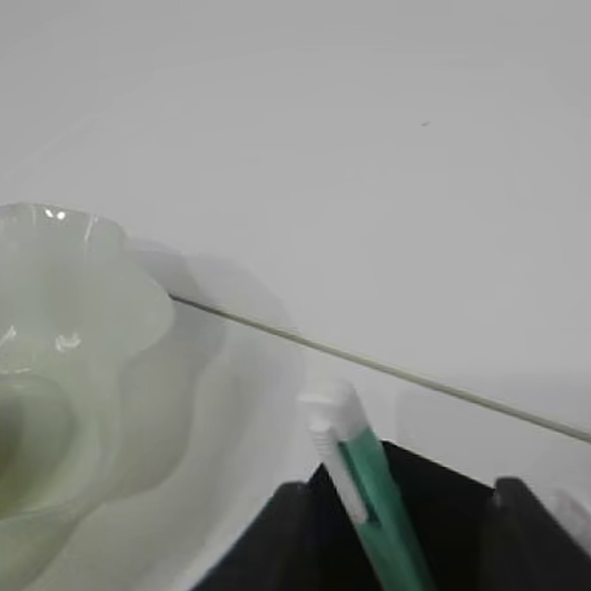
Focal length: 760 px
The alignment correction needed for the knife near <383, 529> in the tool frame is 1 millimetre left and 49 millimetres down.
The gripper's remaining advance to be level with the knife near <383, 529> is 56 millimetres.
